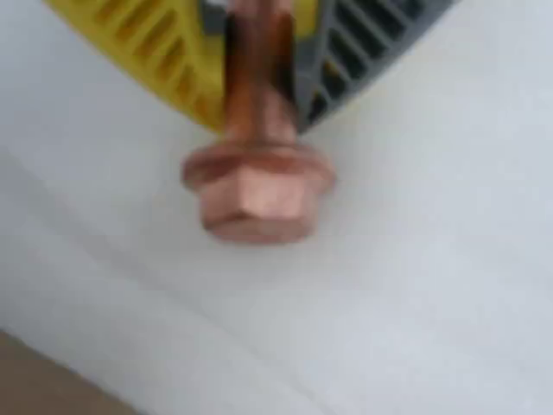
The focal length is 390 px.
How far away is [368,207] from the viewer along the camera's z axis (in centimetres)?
12.5

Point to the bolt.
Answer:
(257, 185)

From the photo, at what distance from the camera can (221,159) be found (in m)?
0.091

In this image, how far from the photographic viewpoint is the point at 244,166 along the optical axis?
9.2 centimetres

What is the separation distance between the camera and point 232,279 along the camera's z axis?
125 millimetres

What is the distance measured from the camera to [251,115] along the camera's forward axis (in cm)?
9.6

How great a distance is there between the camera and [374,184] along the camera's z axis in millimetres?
124

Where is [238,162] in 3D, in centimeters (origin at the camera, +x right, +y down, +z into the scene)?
(-0.7, -0.9, 9.1)

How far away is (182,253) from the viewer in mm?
124

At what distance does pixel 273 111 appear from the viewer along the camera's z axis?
0.097 metres

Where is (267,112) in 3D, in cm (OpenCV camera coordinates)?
(0.0, -2.2, 9.7)
